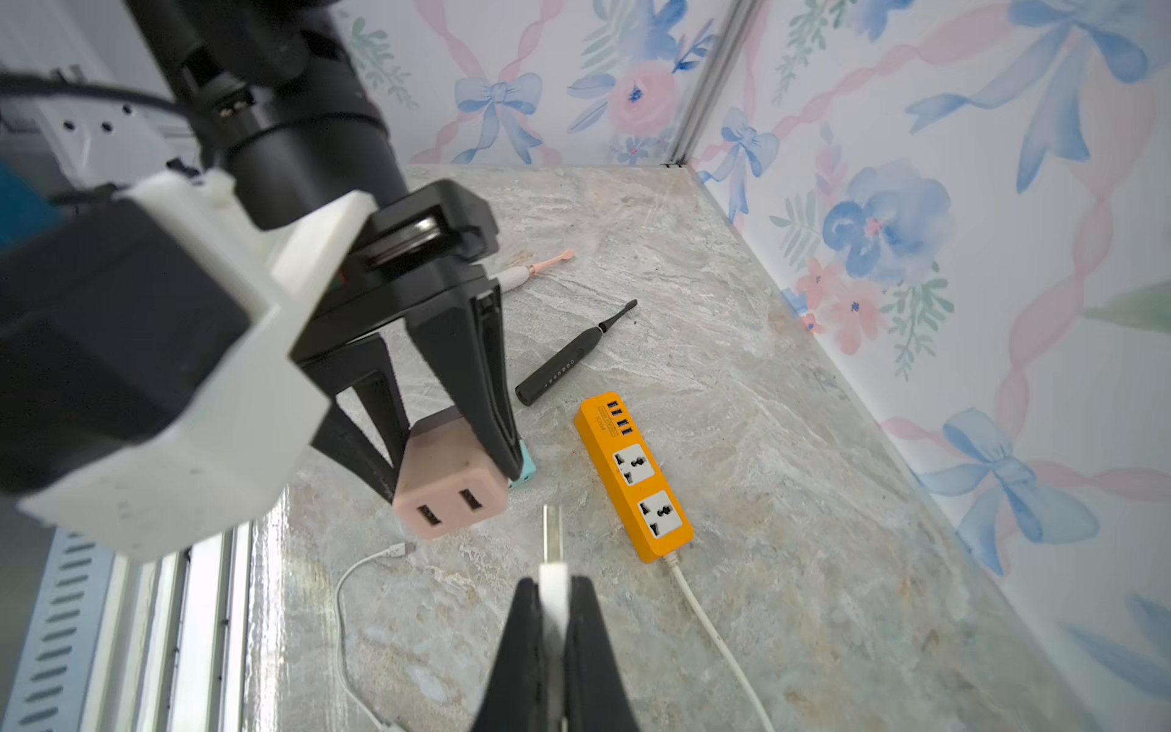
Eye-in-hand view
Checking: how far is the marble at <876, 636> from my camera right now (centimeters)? Roughly 40.5 centimeters from the viewpoint.
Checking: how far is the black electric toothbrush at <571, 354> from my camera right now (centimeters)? Roughly 48.1 centimeters from the viewpoint.
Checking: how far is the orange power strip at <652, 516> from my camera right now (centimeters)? Roughly 38.8 centimeters from the viewpoint.
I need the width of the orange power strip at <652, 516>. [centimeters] Probably around 5.7 centimeters.
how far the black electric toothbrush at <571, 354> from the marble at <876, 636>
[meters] About 0.407 meters apart.
